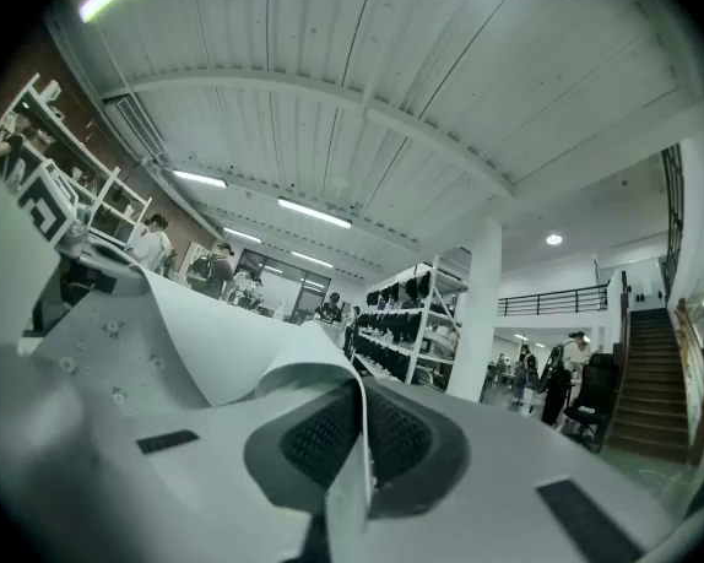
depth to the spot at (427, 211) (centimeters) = 242
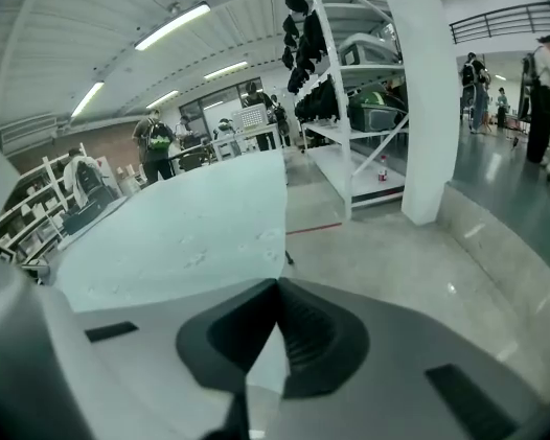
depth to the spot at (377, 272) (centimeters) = 75
